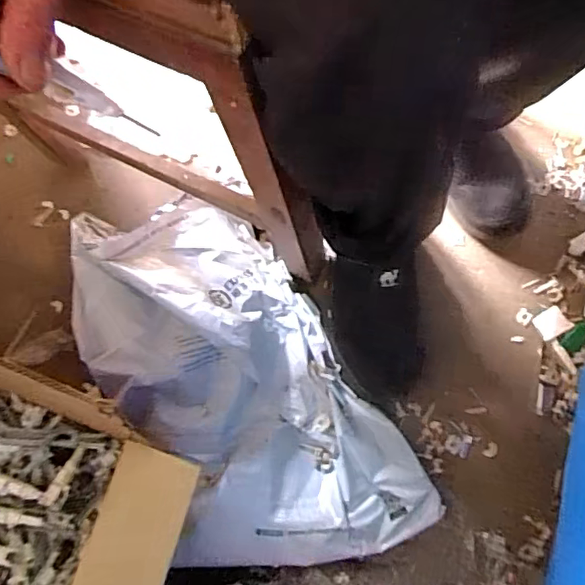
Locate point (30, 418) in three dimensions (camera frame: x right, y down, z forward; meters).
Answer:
(-0.266, 0.128, 0.544)

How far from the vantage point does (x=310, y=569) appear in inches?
22.15

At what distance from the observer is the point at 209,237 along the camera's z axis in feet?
2.088

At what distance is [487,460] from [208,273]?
1.229 ft

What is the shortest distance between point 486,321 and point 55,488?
49.7cm

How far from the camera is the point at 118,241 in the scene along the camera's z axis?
57.5cm

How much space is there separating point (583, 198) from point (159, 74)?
56.1 centimetres

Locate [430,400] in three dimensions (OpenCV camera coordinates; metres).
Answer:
(0.158, 0.123, 0.612)

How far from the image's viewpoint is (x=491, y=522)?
0.574m

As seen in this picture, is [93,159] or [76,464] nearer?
[76,464]

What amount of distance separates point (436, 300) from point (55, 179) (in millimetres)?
528

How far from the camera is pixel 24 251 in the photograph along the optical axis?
2.279 ft

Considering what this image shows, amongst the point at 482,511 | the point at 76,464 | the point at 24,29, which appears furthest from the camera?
the point at 482,511

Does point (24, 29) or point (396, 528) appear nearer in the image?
point (24, 29)

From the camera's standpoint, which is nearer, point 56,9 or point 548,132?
point 56,9

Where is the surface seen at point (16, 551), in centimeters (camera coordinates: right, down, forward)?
(-25.1, 23.5, 48.7)

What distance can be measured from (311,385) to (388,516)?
0.522 ft

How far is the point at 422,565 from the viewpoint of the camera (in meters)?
0.563

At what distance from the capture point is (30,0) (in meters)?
0.262

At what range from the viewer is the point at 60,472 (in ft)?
1.678

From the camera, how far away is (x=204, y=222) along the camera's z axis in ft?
2.102

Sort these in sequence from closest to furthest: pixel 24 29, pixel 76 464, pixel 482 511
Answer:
pixel 24 29
pixel 76 464
pixel 482 511

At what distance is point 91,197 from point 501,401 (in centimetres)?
58.2
